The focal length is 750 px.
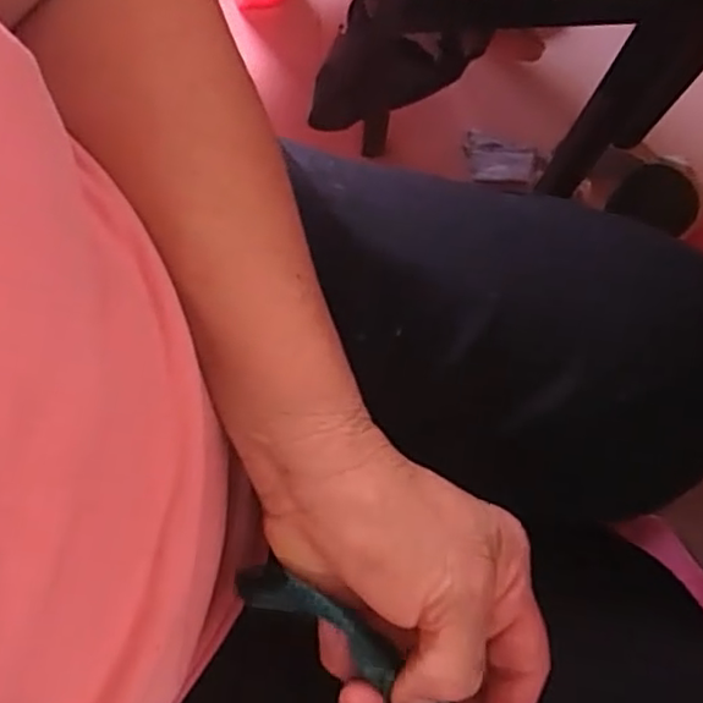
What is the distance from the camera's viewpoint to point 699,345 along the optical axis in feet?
1.221

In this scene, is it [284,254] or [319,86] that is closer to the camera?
[284,254]

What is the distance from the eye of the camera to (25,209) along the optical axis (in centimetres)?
17.9

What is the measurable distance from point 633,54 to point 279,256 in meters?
0.638

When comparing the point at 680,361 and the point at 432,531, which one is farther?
the point at 680,361

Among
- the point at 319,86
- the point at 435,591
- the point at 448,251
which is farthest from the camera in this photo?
the point at 319,86

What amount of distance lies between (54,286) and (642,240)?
30.1 cm

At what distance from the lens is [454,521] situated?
268mm

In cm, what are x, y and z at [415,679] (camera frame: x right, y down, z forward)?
(2.2, 11.5, 26.8)

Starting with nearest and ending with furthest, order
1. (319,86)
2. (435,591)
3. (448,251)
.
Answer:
(435,591) → (448,251) → (319,86)

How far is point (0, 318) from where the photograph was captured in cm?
17.2

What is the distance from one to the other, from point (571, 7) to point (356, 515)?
0.676 m

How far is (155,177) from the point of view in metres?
0.261

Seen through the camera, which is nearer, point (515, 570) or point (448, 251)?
point (515, 570)

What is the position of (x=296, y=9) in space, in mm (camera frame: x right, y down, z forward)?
(-82, -506, 1096)

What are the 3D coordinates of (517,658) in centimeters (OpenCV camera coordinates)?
(6.2, 11.4, 28.6)

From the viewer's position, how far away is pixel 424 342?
360mm

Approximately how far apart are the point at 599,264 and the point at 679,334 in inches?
2.00

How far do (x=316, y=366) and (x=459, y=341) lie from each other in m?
0.112

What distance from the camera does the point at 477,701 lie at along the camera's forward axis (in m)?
0.297

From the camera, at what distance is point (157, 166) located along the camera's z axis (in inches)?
10.28

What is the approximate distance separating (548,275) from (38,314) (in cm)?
25.6

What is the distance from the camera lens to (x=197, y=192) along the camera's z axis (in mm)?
262
